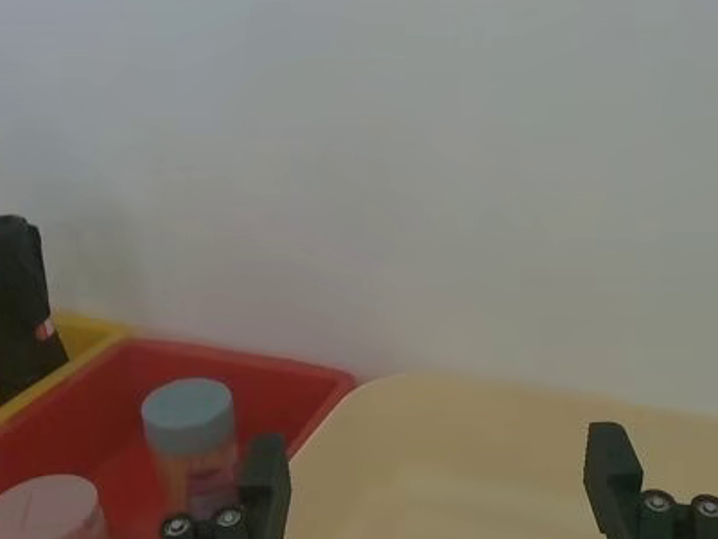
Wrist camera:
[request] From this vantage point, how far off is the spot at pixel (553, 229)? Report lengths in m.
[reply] Close to 0.38 m.
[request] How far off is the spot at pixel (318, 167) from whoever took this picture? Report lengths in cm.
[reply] Approximately 42 cm.
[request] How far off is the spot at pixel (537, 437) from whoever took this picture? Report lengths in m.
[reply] It's roughly 0.41 m from the lens.
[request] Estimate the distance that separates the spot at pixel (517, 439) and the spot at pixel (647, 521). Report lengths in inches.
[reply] Just about 11 in.
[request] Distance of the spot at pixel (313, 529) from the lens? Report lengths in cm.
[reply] Maybe 37 cm.
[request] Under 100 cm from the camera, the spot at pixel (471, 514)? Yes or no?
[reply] yes
